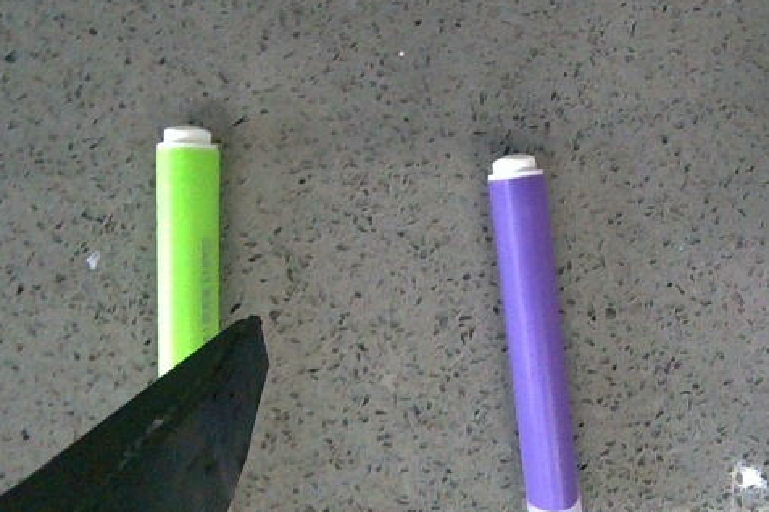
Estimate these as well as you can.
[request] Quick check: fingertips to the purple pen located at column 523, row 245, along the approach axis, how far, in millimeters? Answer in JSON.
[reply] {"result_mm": 68}
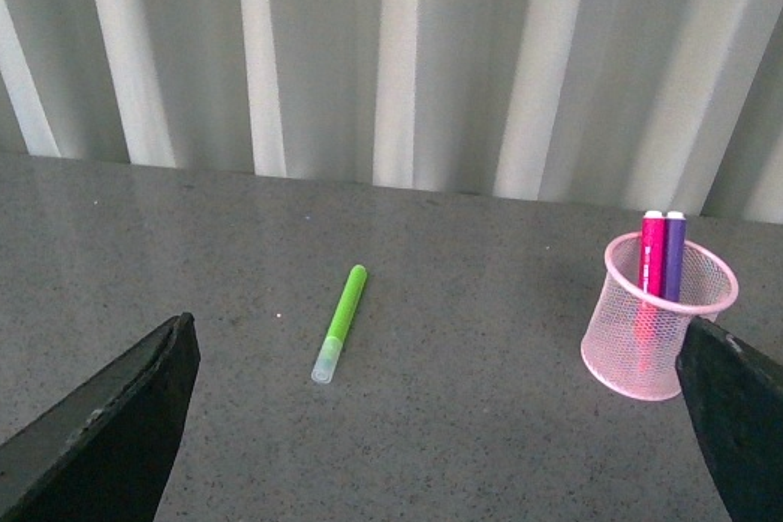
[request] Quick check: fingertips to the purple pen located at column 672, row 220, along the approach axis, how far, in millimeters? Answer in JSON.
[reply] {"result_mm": 312}
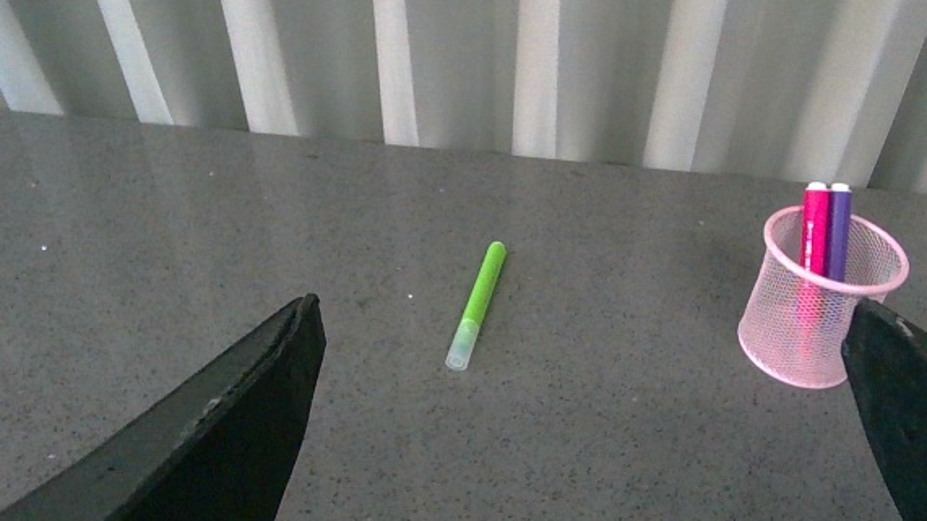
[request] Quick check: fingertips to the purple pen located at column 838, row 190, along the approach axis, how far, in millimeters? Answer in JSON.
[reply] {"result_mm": 315}
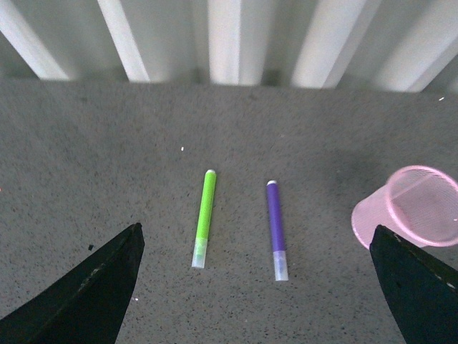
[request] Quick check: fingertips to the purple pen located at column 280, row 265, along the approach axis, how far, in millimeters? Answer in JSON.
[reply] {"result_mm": 169}
